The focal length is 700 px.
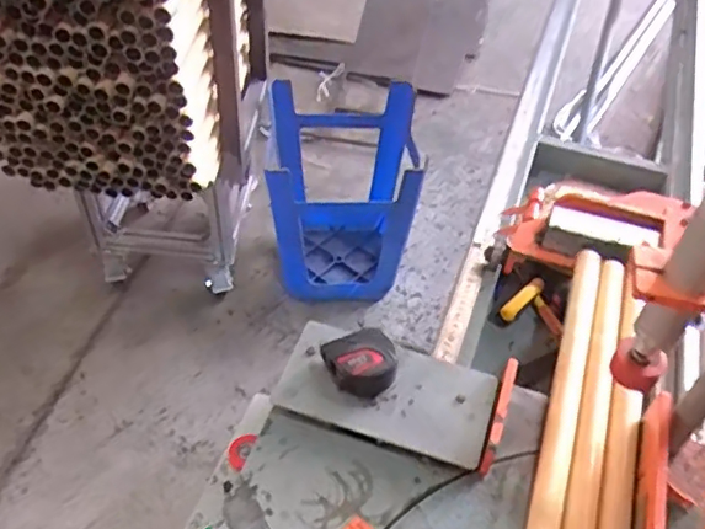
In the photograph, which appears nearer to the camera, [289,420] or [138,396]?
[289,420]

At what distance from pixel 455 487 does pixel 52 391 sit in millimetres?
1066

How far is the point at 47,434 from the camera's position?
53.85 inches

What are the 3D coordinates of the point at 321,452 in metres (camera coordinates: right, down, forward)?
(-0.029, 0.176, 0.652)

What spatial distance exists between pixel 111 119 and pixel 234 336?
595mm

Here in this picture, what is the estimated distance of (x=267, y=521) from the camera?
0.610 m

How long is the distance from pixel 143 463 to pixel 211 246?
48.1cm

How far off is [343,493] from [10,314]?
1.114 metres

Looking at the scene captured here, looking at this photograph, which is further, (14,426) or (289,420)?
(14,426)

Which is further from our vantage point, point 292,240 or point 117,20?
point 292,240

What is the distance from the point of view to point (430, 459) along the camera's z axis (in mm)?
645

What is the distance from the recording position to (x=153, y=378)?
4.802 feet

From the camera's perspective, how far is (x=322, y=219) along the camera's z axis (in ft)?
5.521

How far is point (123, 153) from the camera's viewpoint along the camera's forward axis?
118.0 centimetres

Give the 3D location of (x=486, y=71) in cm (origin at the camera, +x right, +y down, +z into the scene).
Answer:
(44.3, -63.6, 230.2)

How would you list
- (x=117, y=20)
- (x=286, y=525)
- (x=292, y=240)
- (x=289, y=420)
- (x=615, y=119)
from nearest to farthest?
(x=286, y=525) < (x=289, y=420) < (x=117, y=20) < (x=292, y=240) < (x=615, y=119)

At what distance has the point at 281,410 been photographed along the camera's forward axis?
669mm

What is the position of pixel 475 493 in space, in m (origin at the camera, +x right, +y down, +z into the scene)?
(0.112, 0.209, 0.634)

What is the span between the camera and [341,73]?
222.4cm

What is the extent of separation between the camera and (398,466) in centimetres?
64.2

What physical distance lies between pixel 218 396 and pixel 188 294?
0.275 meters

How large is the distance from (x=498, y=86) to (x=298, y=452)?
1.854 meters

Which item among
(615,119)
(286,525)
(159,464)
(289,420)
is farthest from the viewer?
(615,119)
